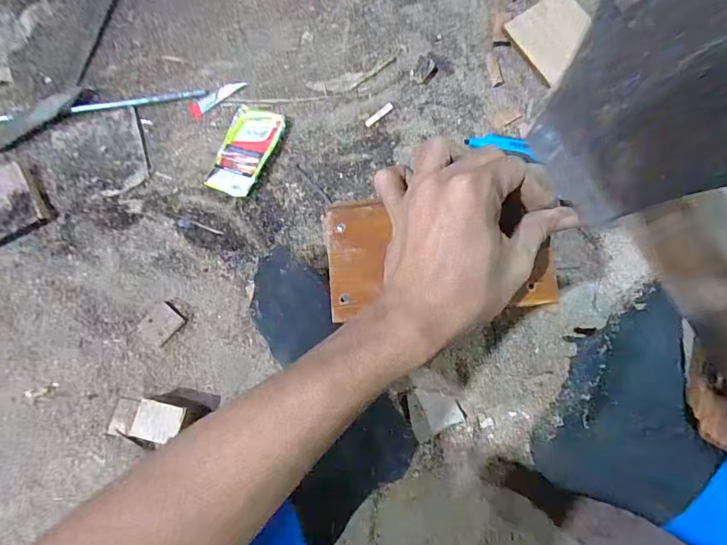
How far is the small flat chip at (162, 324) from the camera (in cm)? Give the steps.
Endpoints: (142, 338), (177, 305)
Physical span ≈ 5.1 cm
Span in pixels = √((177 - 142)² + (338 - 305)²) = 48 px
Focal length ≈ 420 px
Distance from the camera = focal length × physical span / span in pixels = 420 × 5.1 / 48 = 44.6 cm
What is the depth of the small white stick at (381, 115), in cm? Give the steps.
Endpoints: (365, 126), (392, 104)
Physical span ≈ 4.0 cm
Span in pixels = √((392 - 365)² + (126 - 104)²) = 35 px
Distance from the camera = focal length × physical span / span in pixels = 420 × 4.0 / 35 = 48.0 cm
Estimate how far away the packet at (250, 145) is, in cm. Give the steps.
Endpoints: (265, 110), (228, 195)
Physical span ≈ 10.8 cm
Span in pixels = √((265 - 228)² + (195 - 110)²) = 93 px
Distance from the camera = focal length × physical span / span in pixels = 420 × 10.8 / 93 = 48.8 cm
